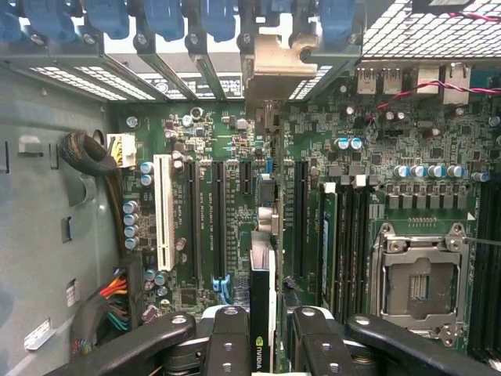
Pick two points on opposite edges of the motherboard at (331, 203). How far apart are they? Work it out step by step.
Real size ≈ 27.5 cm
Opposite edges: (123, 178), (477, 222)
Size in pixels = √((477 - 123)² + (222 - 178)²) = 357 px
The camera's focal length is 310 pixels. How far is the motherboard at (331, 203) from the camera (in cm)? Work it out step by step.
Distance = focal length · real size / size in pixels = 310 · 27.5 / 357 = 23.9 cm
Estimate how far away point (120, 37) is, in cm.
11.5
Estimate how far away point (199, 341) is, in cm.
9.0
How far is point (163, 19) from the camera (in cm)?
10.6
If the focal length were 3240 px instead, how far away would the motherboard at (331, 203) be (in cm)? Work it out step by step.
Distance = focal length · real size / size in pixels = 3240 · 27.5 / 357 = 249.6 cm
